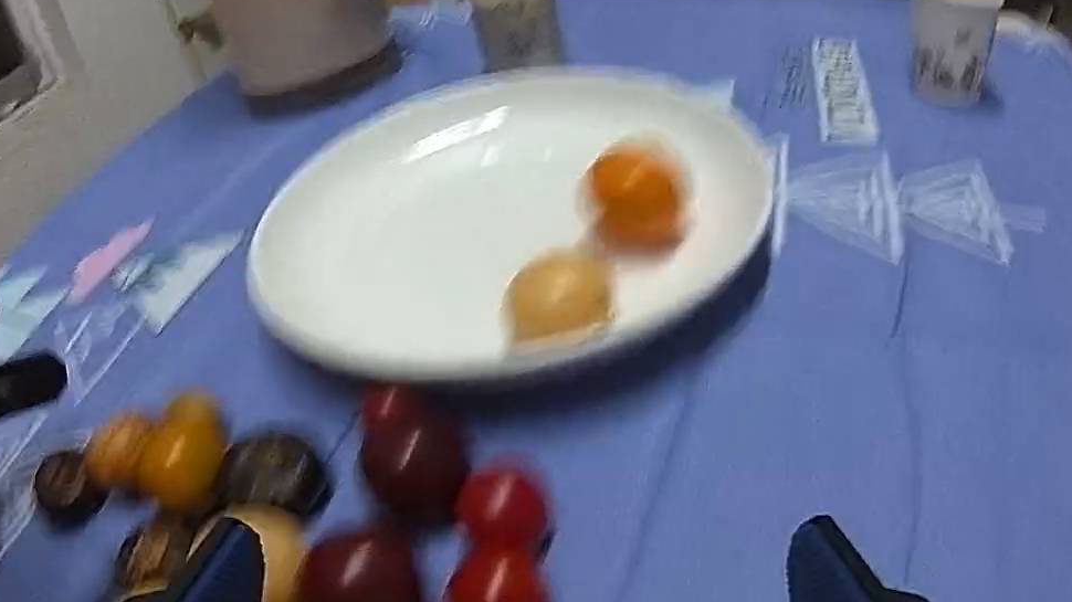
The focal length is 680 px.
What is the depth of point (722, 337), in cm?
27.2
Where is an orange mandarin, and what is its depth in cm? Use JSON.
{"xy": [637, 194], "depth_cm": 29.2}
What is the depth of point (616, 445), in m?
0.24
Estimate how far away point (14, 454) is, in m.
0.30
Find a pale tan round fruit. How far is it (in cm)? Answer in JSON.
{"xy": [559, 297], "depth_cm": 25.3}
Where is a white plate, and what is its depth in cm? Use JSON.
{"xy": [336, 288], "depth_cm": 32.9}
